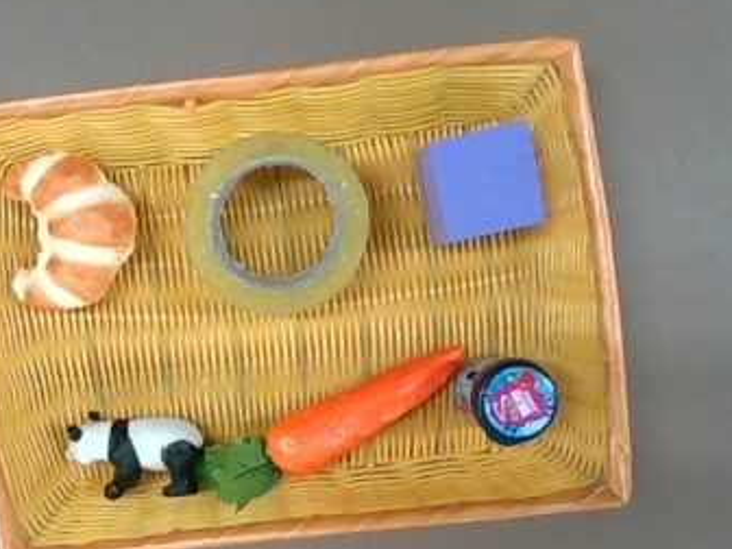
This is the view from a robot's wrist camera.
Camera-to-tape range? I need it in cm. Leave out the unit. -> 53.6
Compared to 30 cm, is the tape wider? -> Nope.
